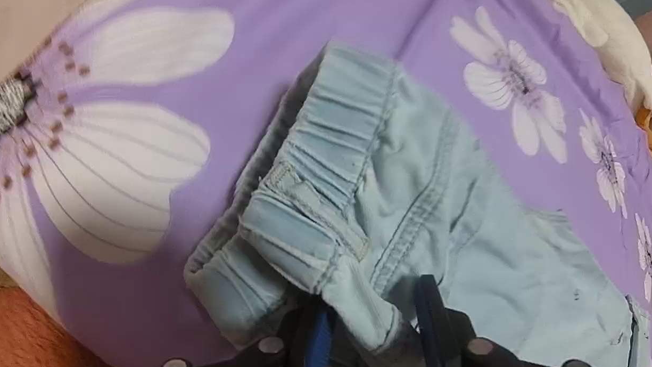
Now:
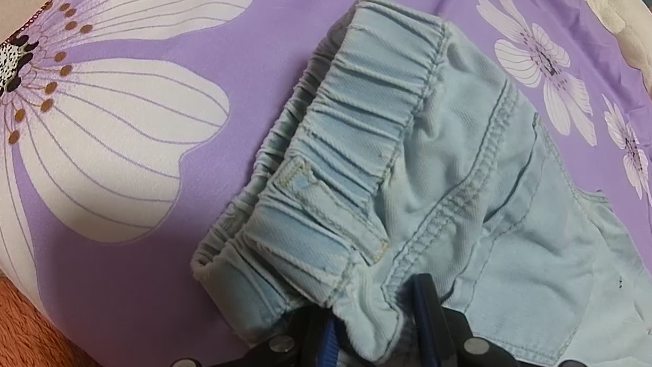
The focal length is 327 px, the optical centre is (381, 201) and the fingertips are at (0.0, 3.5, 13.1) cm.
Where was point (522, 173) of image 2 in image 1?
[472, 188]
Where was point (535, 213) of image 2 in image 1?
[488, 225]
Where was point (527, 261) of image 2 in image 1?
[486, 273]
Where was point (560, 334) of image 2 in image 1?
[512, 341]
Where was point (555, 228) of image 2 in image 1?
[507, 241]
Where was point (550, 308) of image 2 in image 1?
[504, 317]
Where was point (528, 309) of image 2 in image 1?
[485, 317]
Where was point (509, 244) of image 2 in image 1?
[469, 255]
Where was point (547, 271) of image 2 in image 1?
[503, 283]
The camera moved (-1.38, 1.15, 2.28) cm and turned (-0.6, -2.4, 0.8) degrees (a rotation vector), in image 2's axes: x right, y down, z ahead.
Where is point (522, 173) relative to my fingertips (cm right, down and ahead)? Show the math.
Same point in image 1: (472, 188)
Lens distortion: too large to triangulate
Depth by eye ≈ 14.0 cm
Right of the camera ≈ 6.5 cm
Down from the camera ≈ -1.3 cm
From the fingertips = (right, down, depth) - fingertips = (6.5, -1.3, 14.0) - (0.0, 3.5, 13.1) = (6.5, -4.8, 0.9) cm
Is that point where the fingertips would close? no
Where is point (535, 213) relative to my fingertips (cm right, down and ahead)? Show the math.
Same point in image 1: (488, 225)
Lens distortion: too large to triangulate
Depth by eye ≈ 14.6 cm
Right of the camera ≈ 7.4 cm
Down from the camera ≈ 0.6 cm
From the fingertips = (right, down, depth) - fingertips = (7.4, 0.6, 14.6) - (0.0, 3.5, 13.1) = (7.4, -2.9, 1.5) cm
Is that point where the fingertips would close? no
